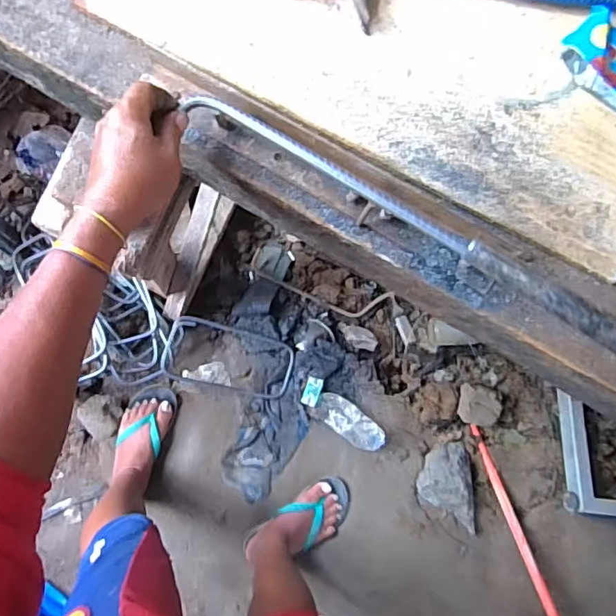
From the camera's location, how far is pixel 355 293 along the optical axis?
139.4 centimetres

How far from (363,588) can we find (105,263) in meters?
1.10

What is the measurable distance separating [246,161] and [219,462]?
2.957ft

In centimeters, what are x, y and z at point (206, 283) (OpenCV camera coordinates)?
(-25.6, -6.1, 133.2)

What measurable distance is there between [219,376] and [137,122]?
937 mm

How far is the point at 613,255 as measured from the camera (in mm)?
510

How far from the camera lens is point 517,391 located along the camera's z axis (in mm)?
1323

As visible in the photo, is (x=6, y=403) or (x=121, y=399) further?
(x=121, y=399)

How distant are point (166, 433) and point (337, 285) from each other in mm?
553

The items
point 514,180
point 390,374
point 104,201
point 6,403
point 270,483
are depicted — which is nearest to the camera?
point 6,403

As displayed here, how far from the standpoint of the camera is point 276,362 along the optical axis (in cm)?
131.4

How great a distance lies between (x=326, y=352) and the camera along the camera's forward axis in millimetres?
1316

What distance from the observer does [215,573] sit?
1211mm

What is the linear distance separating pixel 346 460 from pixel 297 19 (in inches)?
38.74

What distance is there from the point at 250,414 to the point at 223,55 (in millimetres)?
916

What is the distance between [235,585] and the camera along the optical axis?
121.0cm

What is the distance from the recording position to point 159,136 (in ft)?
1.41

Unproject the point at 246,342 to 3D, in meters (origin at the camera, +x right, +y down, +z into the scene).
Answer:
(-0.153, 0.083, 1.303)

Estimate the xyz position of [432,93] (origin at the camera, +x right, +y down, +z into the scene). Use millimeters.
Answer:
(114, -201, 518)

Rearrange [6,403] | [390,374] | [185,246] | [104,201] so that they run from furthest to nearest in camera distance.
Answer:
[390,374]
[185,246]
[104,201]
[6,403]

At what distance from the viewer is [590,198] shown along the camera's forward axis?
519 mm

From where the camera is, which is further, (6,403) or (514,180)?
(514,180)

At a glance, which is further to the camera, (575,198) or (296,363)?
(296,363)
